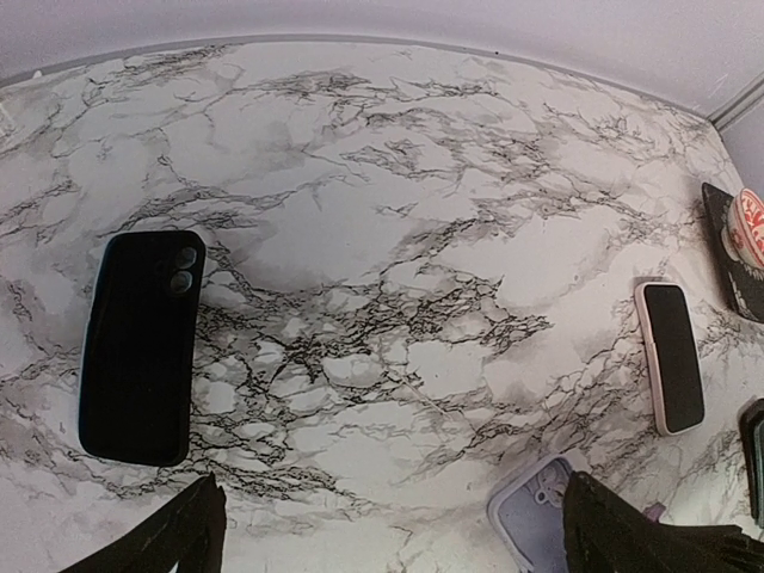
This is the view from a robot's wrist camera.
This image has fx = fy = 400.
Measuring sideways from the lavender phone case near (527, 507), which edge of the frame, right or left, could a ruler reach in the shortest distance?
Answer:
right
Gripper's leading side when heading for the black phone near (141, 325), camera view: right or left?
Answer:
left
